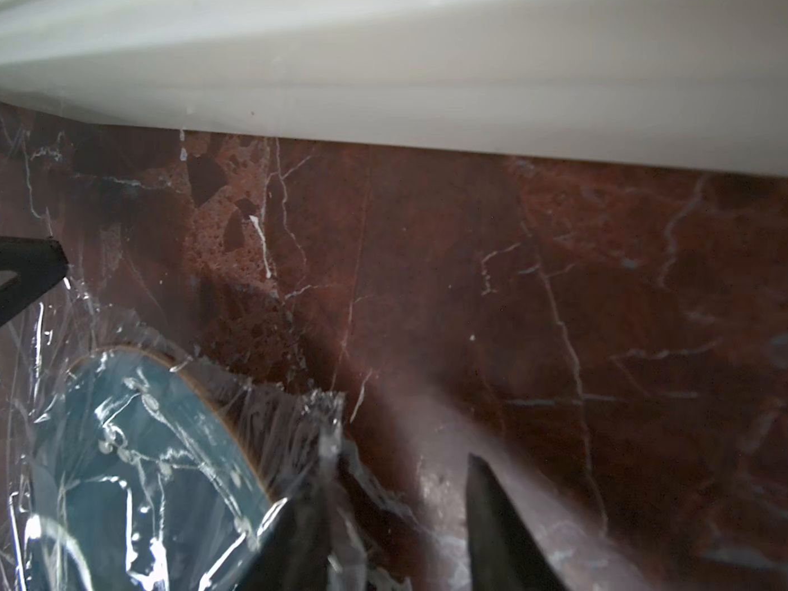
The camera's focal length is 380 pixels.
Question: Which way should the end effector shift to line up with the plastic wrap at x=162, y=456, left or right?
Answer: For the plastic wrap at x=162, y=456, it's left.

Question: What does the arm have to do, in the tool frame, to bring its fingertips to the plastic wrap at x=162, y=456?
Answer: The gripper should go 84 mm to the left, 32 mm down and 28 mm forward.

